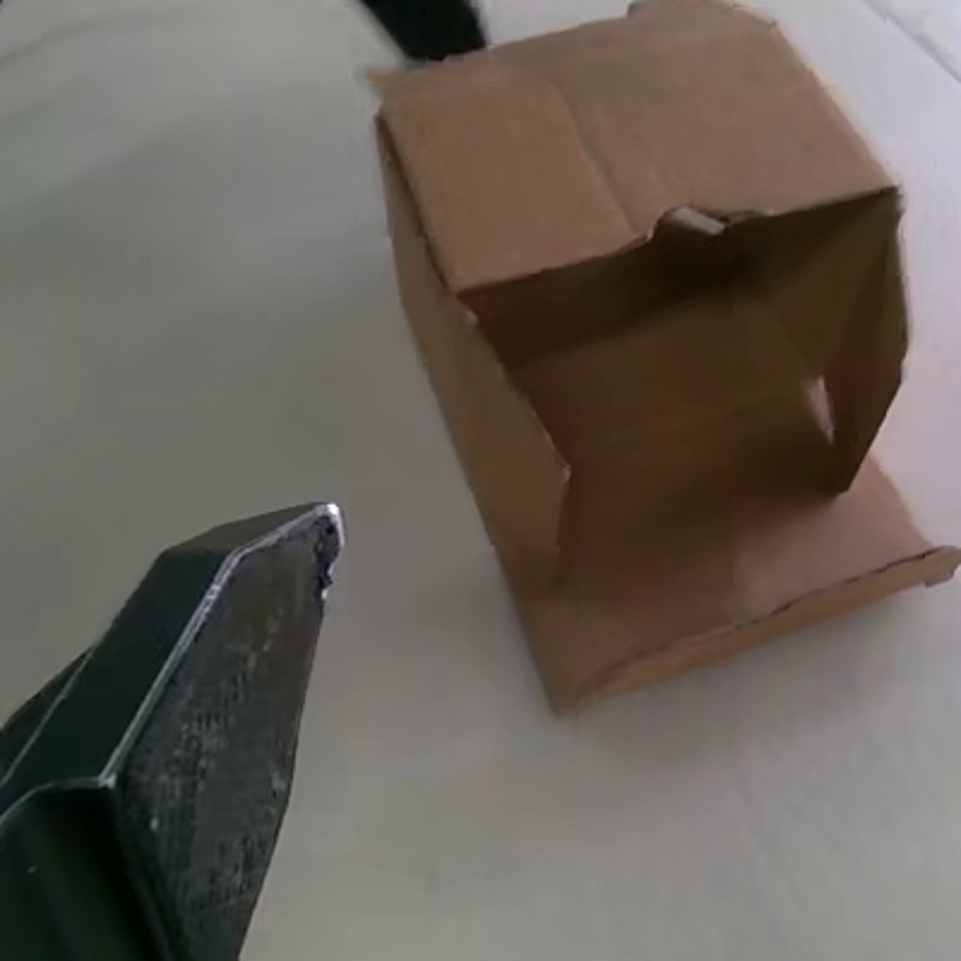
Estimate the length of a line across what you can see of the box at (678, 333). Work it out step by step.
Actual size ≈ 14.7 cm
Edge pixels: (577, 29), (778, 630)
Apparent size = sqrt((778 - 577)^2 + (630 - 29)^2) = 634 px
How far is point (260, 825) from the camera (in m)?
0.078
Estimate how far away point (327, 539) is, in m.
0.105
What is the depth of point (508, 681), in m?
0.199
